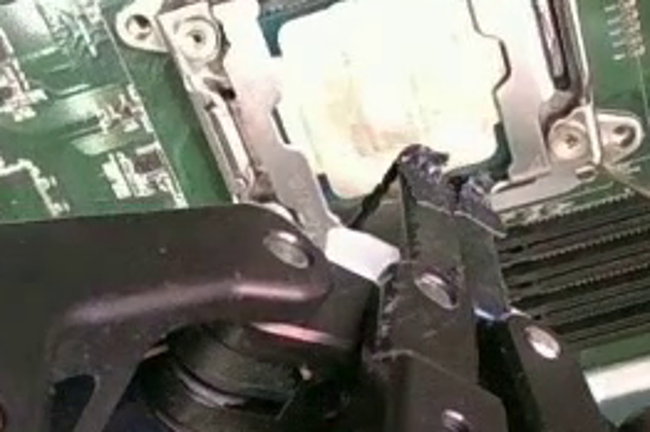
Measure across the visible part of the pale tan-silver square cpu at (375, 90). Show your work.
Physical span ~ 4.9 cm
Edges: (281, 117), (505, 53)
Apparent span = sqrt((505 - 281)**2 + (117 - 53)**2) = 233 px
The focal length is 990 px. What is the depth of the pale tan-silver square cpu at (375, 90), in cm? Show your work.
Depth = focal length * physical span / apparent span = 990 * 4.9 / 233 = 20.8 cm
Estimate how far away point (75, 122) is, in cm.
22.1
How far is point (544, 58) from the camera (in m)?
0.207
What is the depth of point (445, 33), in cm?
20.3
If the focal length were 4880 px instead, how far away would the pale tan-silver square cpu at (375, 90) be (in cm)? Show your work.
Depth = focal length * physical span / apparent span = 4880 * 4.9 / 233 = 102.6 cm
